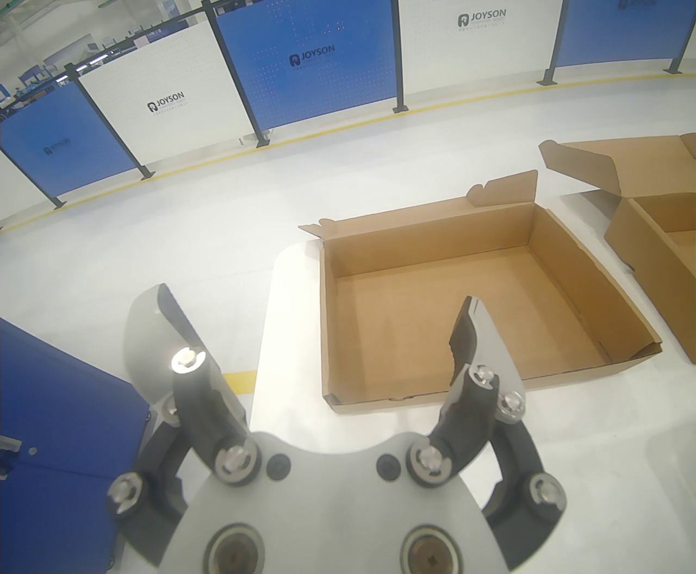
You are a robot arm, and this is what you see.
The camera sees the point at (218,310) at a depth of 139.9 centimetres.
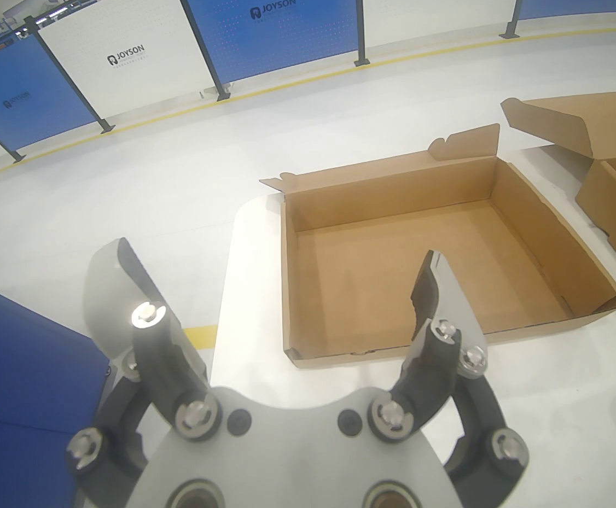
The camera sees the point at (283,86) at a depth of 253.7 centimetres.
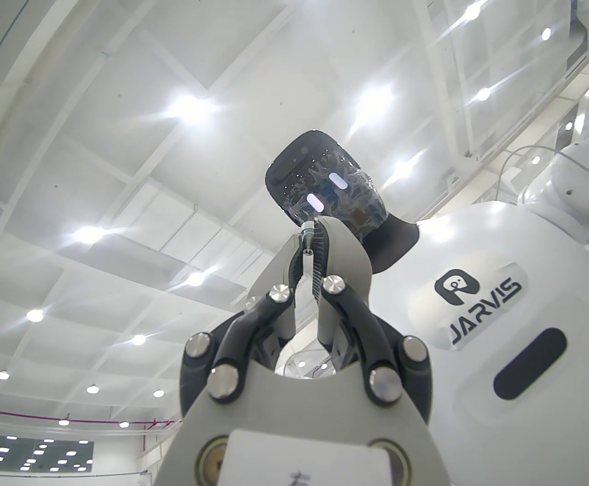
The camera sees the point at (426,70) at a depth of 336.2 centimetres.
